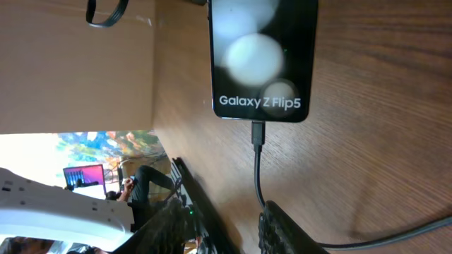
the phone near (263, 29) offset left or right of the gripper (inches; use signs: + is right): +1
wrist frame vert delta from the tool axis to the phone near (263, 29) (inches; use signs: + is down): -3
approach-axis distance from the jaw tips to the phone near (263, 29) (inches): 4
